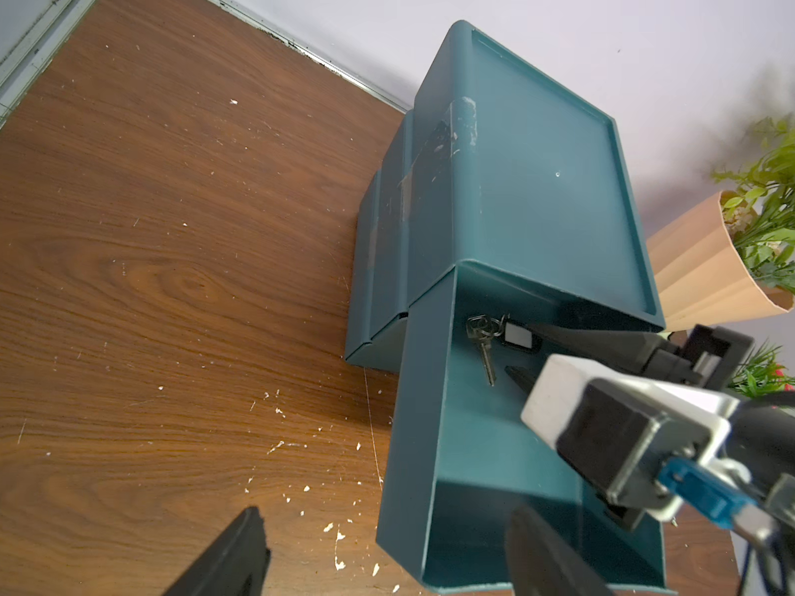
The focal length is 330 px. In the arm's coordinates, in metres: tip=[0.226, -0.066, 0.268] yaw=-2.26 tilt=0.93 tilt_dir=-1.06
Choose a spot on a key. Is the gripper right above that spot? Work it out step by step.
Key: pixel (481, 326)
Where the gripper would land: (263, 480)
Offset right in the image ≈ 0.128 m
Offset up in the image ≈ 0.106 m
Image right, in the arm's axes = (cos(yaw), sin(yaw)) = (cos(-2.26), sin(-2.26)) = (-0.636, -0.772)
Image up, in the arm's axes = (-sin(yaw), cos(yaw)) = (0.772, -0.636)
Move = offset right × image right + offset up × image up = 0.128 × (-0.636, -0.772) + 0.106 × (0.772, -0.636) = (0.000, -0.166) m
Goal = tip + move = (0.226, -0.066) + (0.000, -0.166) = (0.226, -0.232) m
Length of the move = √(0.000² + (-0.166)²) = 0.166 m
Lined up (within 0.02 m)? 0.166 ≥ 0.02, so no
